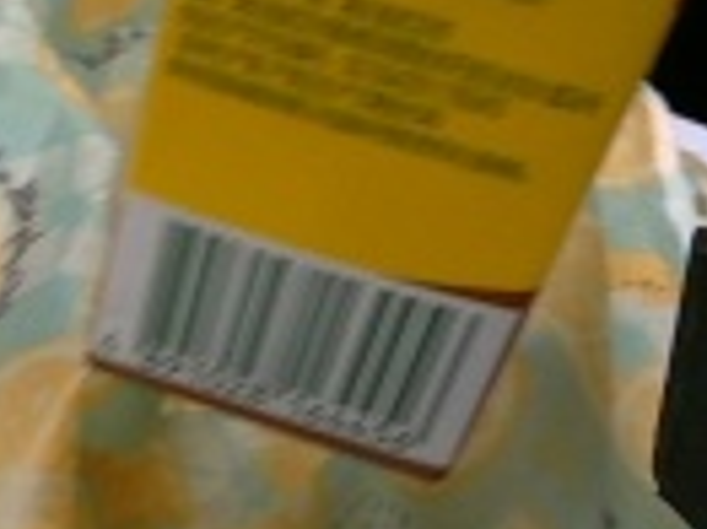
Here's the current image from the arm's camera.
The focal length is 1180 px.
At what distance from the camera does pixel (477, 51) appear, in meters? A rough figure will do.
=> 0.10m
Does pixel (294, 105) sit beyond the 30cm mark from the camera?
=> no
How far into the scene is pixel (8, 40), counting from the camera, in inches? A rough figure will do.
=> 9in
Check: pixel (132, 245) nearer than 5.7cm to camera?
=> no
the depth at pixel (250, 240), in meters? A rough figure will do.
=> 0.11m
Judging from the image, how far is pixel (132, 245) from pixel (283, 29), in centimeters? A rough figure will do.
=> 3cm
